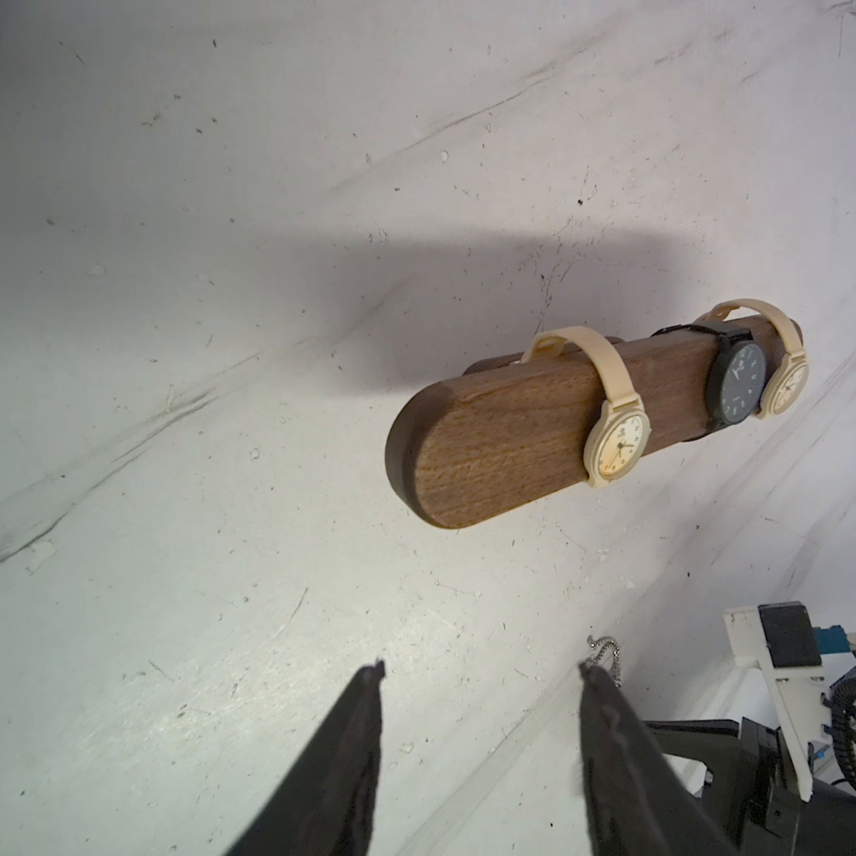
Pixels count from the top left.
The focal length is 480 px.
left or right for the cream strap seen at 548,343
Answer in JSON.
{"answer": "right"}
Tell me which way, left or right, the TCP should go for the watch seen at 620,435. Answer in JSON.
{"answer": "right"}
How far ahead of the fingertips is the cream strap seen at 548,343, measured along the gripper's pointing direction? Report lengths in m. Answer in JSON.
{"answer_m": 0.142}
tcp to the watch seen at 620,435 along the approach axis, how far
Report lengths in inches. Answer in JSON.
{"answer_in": 4.3}
